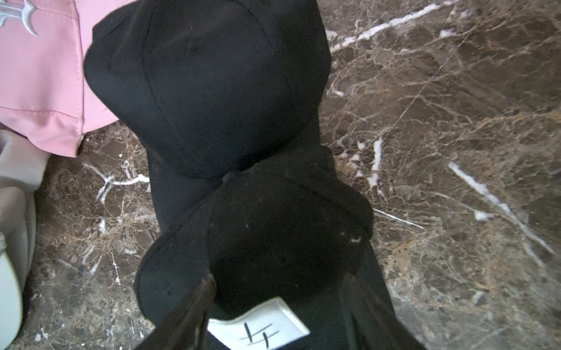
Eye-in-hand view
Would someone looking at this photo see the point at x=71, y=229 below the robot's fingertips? No
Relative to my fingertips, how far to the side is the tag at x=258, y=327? Left by 1.2 centimetres
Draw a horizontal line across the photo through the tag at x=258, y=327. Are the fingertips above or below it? Above
